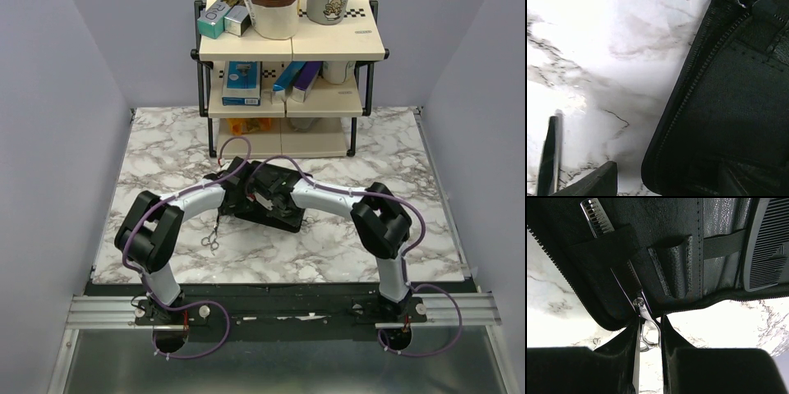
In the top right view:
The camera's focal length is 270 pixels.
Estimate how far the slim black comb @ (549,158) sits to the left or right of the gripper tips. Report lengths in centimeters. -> Probably 6.3 cm to the left.
